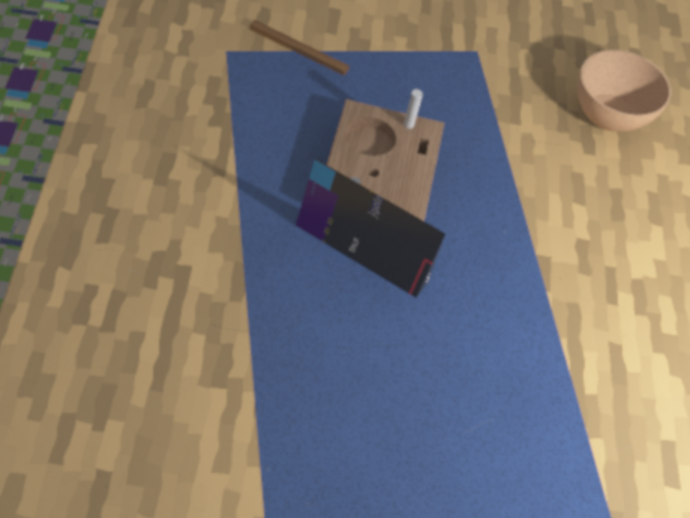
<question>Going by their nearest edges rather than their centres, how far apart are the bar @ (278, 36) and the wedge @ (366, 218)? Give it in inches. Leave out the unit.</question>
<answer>7.1</answer>
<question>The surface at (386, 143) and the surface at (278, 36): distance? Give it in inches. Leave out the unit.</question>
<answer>6.9</answer>
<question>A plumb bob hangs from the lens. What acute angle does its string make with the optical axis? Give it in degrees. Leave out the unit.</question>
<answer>36</answer>
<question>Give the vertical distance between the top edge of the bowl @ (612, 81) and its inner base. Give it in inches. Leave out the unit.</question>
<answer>1.6</answer>
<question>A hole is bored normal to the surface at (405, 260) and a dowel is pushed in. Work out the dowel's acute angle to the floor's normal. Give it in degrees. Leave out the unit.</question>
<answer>75</answer>
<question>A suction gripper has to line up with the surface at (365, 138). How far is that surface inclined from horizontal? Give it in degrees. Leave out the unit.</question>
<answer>0</answer>
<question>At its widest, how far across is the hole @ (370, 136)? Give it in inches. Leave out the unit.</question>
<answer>1.9</answer>
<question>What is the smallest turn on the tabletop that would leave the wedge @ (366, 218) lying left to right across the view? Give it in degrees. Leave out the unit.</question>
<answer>33</answer>
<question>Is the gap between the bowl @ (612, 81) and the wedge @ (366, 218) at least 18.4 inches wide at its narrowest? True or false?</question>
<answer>False</answer>
